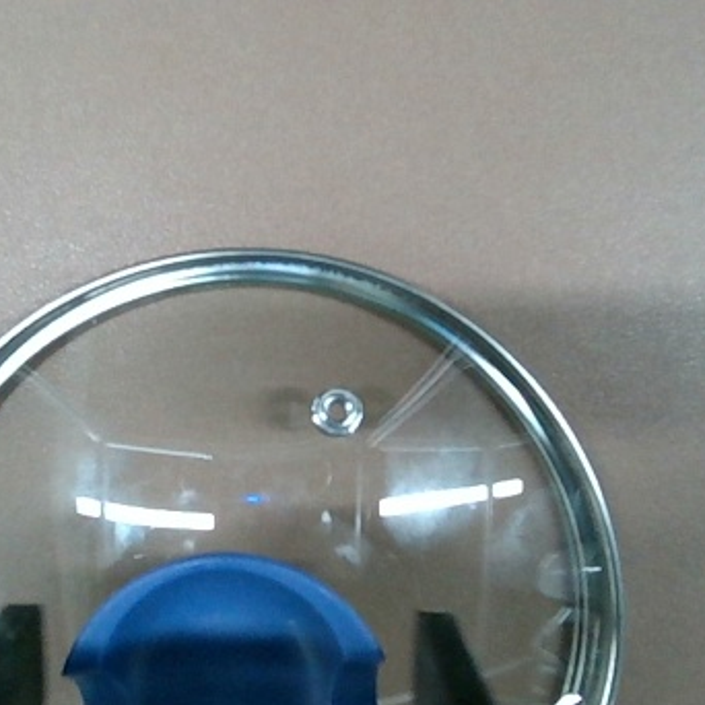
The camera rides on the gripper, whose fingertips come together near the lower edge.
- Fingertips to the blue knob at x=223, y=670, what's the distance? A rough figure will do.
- 3 cm
